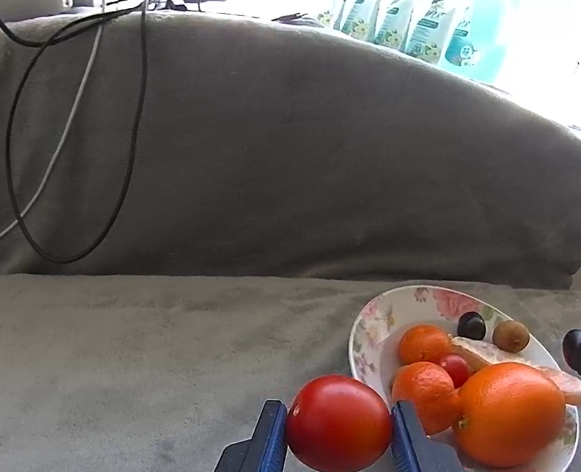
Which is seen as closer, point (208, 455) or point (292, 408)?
point (292, 408)

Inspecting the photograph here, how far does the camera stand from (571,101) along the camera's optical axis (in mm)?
1170

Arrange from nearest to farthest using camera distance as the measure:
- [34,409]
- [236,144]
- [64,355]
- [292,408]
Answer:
1. [292,408]
2. [34,409]
3. [64,355]
4. [236,144]

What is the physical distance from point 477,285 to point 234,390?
28.6cm

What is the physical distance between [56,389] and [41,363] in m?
0.024

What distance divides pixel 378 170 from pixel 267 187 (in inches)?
3.60

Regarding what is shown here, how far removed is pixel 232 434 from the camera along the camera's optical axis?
18.8cm

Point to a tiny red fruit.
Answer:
(455, 367)

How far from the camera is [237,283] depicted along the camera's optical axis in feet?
0.974

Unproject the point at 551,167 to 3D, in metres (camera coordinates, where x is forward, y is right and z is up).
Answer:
(0.339, 0.272, 0.087)

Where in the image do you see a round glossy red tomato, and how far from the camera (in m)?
(339, 425), 0.096 m

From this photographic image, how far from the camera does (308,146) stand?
0.942 feet

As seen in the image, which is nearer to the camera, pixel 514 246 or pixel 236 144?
pixel 236 144

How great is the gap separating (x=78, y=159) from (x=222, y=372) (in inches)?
7.21

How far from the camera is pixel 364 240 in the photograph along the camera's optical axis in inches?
13.57

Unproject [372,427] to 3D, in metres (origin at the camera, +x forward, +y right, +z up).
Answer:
(0.098, 0.023, -0.054)

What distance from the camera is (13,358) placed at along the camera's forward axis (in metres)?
0.194

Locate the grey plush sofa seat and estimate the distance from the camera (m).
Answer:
[34,397], 0.176 m

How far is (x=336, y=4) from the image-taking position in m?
0.578

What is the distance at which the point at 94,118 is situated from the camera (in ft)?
0.773
